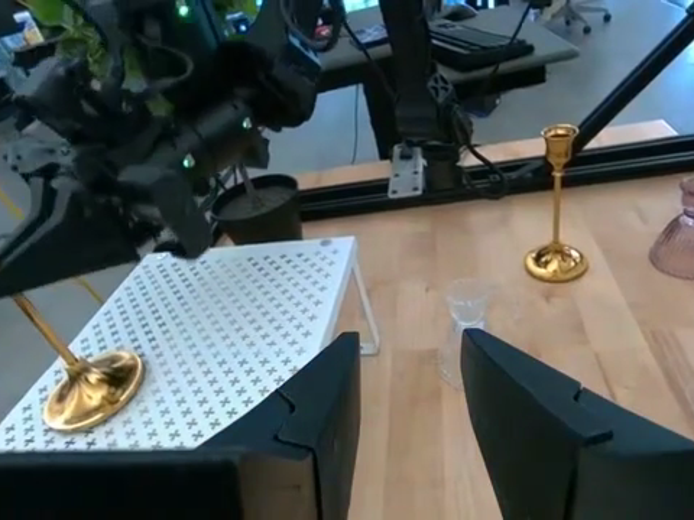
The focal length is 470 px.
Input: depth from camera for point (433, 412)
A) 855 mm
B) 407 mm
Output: B
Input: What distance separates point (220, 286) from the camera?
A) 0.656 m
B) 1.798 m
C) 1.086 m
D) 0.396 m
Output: D
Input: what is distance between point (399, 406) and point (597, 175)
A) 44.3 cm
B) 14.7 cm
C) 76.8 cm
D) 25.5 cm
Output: A
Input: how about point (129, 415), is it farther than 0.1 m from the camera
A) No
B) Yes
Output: B
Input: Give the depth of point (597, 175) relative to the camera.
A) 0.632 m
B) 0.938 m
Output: A
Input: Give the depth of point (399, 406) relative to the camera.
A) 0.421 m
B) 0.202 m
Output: A
